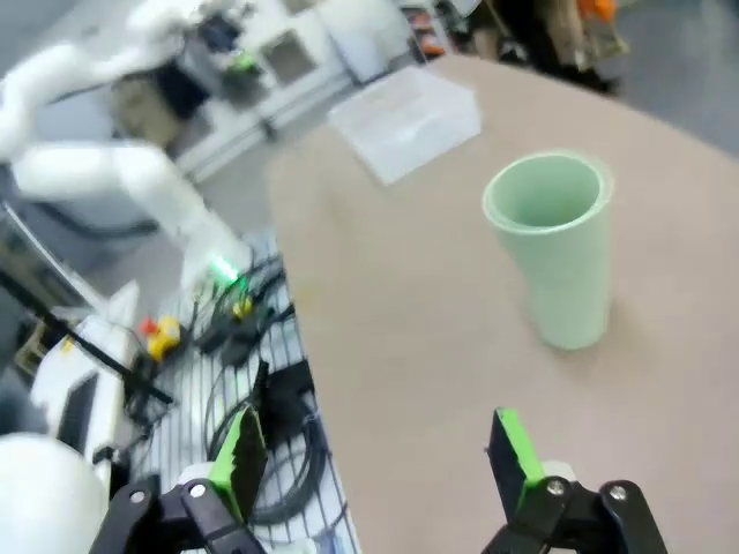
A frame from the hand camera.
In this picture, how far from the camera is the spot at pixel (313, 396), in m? 0.631 m
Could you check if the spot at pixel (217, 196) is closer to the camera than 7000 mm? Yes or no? Yes
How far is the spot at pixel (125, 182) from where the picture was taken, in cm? 68.3 cm
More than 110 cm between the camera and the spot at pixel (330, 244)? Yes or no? No
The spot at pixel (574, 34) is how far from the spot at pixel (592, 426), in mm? 2305 mm
